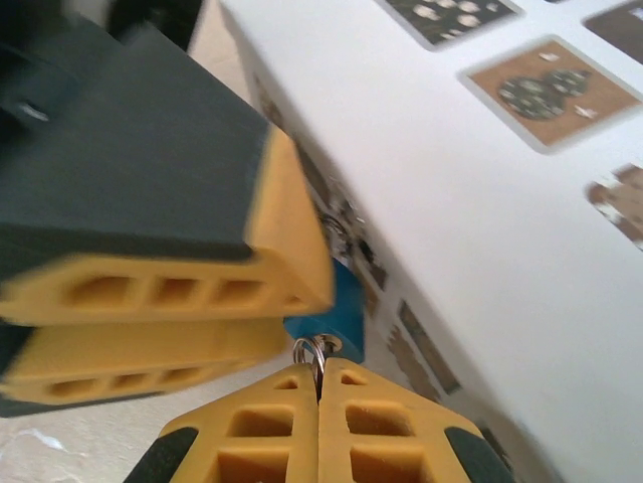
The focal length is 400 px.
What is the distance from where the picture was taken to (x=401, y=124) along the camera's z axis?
0.364ft

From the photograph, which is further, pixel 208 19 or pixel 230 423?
pixel 208 19

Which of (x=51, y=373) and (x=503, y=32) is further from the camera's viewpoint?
(x=503, y=32)

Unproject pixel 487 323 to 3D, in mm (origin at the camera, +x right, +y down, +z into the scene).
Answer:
(36, 18, 83)

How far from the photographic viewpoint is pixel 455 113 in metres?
0.111

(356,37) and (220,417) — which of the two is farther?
(356,37)

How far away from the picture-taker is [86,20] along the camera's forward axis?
7.5 cm

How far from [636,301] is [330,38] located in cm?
11.3

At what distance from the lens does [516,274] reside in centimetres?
8.7

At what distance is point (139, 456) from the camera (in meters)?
0.147

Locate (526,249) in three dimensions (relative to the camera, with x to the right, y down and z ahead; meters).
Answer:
(0.048, 0.002, 0.090)

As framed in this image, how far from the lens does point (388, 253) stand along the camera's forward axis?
0.317 ft

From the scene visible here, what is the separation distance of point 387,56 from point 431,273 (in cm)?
7.5

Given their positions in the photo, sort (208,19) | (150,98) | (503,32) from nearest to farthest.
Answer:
(150,98) → (503,32) → (208,19)

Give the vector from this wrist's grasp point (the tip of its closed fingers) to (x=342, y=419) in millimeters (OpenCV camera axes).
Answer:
(3, -3, -26)

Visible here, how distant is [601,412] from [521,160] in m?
0.060

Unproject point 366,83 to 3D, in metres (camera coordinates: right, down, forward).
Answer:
(0.014, -0.047, 0.120)

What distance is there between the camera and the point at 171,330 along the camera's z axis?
0.091 metres

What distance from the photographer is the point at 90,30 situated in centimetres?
7.4

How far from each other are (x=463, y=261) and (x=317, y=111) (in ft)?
0.196

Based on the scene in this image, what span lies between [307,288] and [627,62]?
11.8 centimetres

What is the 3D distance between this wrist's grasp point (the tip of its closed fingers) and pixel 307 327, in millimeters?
13

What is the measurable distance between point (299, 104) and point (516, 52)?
2.73 inches

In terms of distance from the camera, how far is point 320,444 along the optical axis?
0.199 feet

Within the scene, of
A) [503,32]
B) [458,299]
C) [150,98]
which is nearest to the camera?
[150,98]

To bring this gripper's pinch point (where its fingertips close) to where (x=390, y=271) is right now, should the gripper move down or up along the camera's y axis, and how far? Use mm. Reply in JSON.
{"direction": "up", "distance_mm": 26}

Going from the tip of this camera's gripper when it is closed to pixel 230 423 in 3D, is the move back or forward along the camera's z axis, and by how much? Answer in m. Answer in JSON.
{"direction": "back", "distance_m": 0.026}
